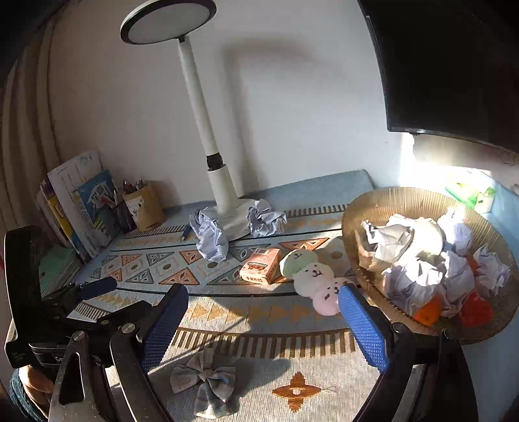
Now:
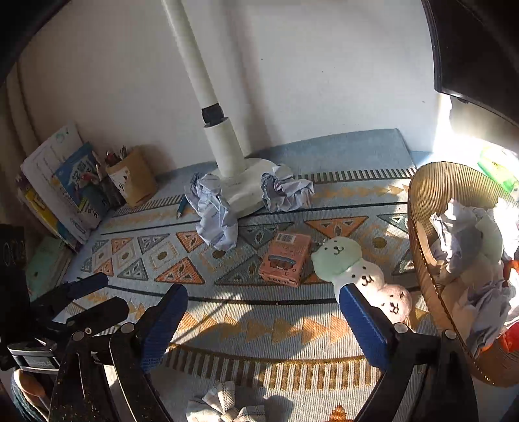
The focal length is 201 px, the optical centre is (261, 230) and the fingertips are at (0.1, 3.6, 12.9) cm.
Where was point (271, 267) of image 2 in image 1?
[249, 269]
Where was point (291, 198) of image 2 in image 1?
[269, 225]
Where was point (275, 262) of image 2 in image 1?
[252, 266]
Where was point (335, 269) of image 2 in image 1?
[295, 268]
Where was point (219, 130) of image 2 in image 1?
[219, 174]
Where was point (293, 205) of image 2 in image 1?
[270, 230]
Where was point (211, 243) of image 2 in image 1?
[207, 257]
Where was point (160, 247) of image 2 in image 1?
[165, 261]
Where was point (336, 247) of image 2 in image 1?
[296, 254]
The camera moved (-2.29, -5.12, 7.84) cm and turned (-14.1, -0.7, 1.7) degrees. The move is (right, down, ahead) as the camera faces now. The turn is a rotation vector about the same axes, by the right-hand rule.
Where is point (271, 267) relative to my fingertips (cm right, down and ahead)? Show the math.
Match in image 1: (249, 269)
Lens distortion: small
Corrected for the turn = (249, 269) rotated by (14.1, 0.7, -1.7) degrees = (252, 219)
Shift in y = 219 - 267 = -48 px
Pixels from centre = 219 - 230 = -11 px
Depth = (focal length * move down - pixels from centre * move ahead) / shift = (201 * (-5.12) - (-11) * 7.84) / (-48) = (-1029.12 - (-86.24)) / (-48) = -942.88 / (-48) = 19.6 cm
Right of the camera = (x - centre x) * depth / focal length = (271 - 261) * 19.6 / 201 = 1.0 cm
Down from the camera = (y - centre y) * depth / focal length = (267 - 230) * 19.6 / 201 = 3.6 cm
Offset = (right, down, depth) - fingertips = (1.0, 3.6, 19.6) - (0.1, 3.6, 12.9) = (0.9, 0.0, 6.7) cm
Is that point where the fingertips would close? no
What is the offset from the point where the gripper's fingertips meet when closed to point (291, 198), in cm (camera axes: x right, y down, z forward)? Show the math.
Match in image 1: (269, 225)
Lens distortion: small
Corrected for the turn = (269, 225) rotated by (14.1, 0.7, -1.7) degrees = (271, 174)
Shift in y = 174 - 198 = -24 px
Pixels from centre = 174 - 230 = -56 px
Depth = (focal length * move down - pixels from centre * move ahead) / shift = (201 * (-5.12) - (-56) * 7.84) / (-24) = (-1029.12 - (-439.04)) / (-24) = -590.08 / (-24) = 24.6 cm
Right of the camera = (x - centre x) * depth / focal length = (291 - 261) * 24.6 / 201 = 3.7 cm
Down from the camera = (y - centre y) * depth / focal length = (198 - 230) * 24.6 / 201 = -3.9 cm
Offset = (right, down, depth) - fingertips = (3.7, -3.9, 24.6) - (0.1, 3.6, 12.9) = (3.6, -7.5, 11.7) cm
Is that point where the fingertips would close? no
